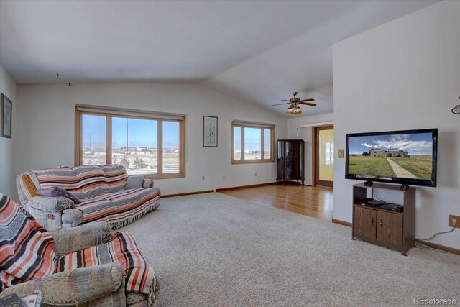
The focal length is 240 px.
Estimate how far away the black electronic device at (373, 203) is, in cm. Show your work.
Edge pixels: (361, 199), (384, 204)
Physical size ≈ 29.2 cm
Apparent size = √((384 − 361)² + (204 − 199)²) = 24 px
Depth = focal length × physical size ÷ apparent size = 240 × 29.2 ÷ 24 = 292.0 cm
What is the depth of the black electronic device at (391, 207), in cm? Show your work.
Edge pixels: (380, 205), (403, 210)
Physical size ≈ 26.5 cm
Apparent size = √((403 − 380)² + (210 − 205)²) = 24 px
Depth = focal length × physical size ÷ apparent size = 240 × 26.5 ÷ 24 = 265.0 cm
